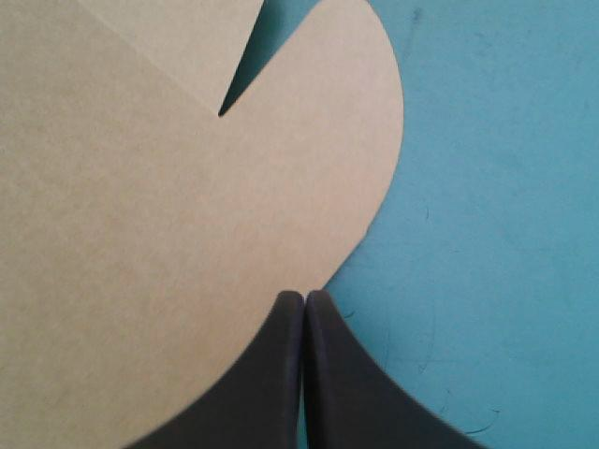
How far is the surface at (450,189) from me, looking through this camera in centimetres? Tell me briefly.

Roughly 26.2 centimetres from the viewpoint.

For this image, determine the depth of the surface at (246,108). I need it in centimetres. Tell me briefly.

27.0 centimetres, roughly.

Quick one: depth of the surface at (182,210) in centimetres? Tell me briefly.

It's roughly 25.3 centimetres from the lens.

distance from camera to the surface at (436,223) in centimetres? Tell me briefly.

Around 25.8 centimetres.

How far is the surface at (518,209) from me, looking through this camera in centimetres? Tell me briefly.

Roughly 25.8 centimetres from the viewpoint.

